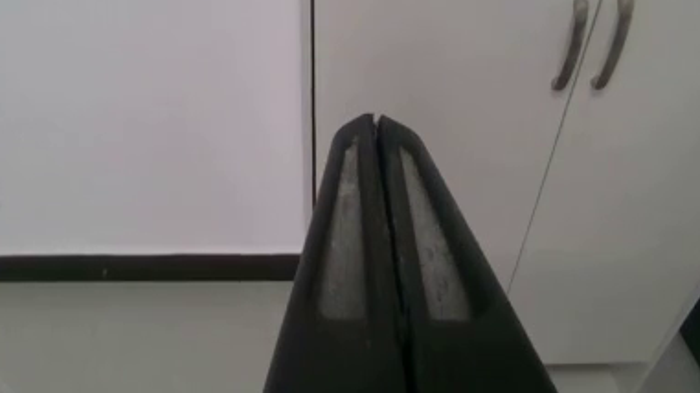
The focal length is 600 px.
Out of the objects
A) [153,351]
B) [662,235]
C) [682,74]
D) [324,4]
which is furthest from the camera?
[153,351]

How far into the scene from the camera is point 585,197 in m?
0.755

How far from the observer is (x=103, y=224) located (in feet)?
3.850

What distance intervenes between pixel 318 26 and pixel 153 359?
842 millimetres

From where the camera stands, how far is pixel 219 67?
0.942 m

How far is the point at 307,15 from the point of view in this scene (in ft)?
1.806

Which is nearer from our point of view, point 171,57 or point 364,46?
point 364,46

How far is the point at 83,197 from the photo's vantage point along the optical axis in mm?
1121

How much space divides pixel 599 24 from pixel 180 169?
75.9 centimetres

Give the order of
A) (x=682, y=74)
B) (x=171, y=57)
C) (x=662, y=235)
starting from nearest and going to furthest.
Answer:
(x=682, y=74) < (x=662, y=235) < (x=171, y=57)

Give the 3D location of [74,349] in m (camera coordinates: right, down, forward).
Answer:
(-0.543, 0.300, 1.166)

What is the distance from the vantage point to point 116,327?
120.0cm

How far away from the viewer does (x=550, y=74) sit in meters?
0.624

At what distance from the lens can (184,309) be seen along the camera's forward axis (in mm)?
1237

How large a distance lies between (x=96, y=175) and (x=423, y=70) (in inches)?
28.66

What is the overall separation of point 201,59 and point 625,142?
0.622 meters

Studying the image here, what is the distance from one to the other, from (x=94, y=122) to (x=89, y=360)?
1.553 feet

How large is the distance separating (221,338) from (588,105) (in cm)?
84.0

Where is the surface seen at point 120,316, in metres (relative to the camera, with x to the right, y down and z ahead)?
(-0.472, 0.245, 1.216)

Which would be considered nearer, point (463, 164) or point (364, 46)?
point (364, 46)

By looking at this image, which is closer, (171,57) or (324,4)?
(324,4)

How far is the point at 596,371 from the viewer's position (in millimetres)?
1164

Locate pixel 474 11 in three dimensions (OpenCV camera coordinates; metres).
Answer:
(0.118, -0.177, 0.567)
